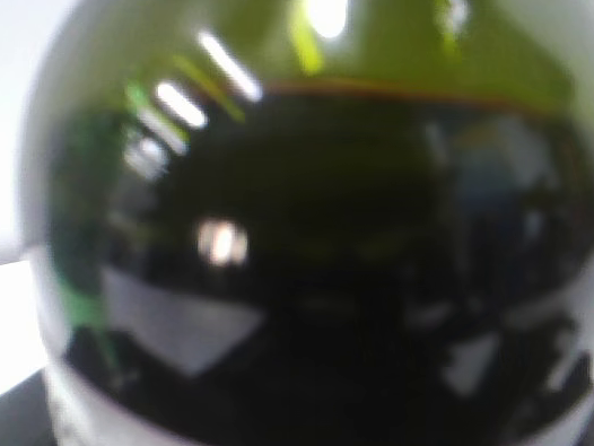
Identify the one closer to the camera: the surface at <57, 405> or the surface at <26, 331>.
[1] the surface at <26, 331>
[2] the surface at <57, 405>

[2]

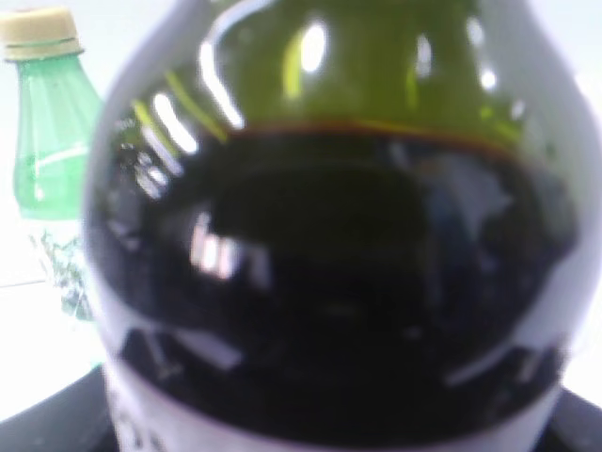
Identify the one closer to the camera: the surface at <20, 283> or the surface at <70, 293>.
[1] the surface at <20, 283>
[2] the surface at <70, 293>

[2]

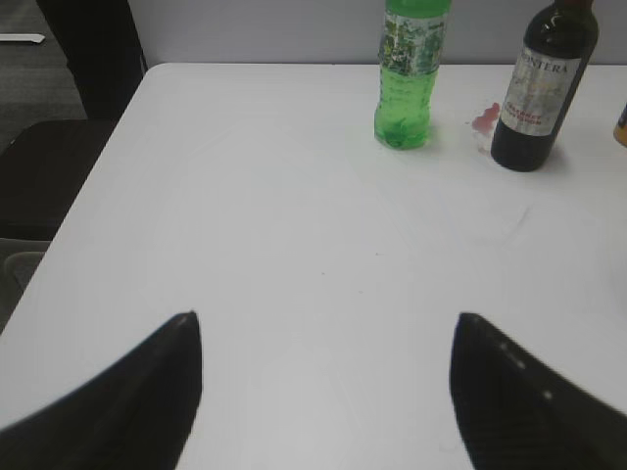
Identify the one closer to the camera: the white table near <294, 256> or the surface at <10, 266>.
[1] the white table near <294, 256>
[2] the surface at <10, 266>

[1]

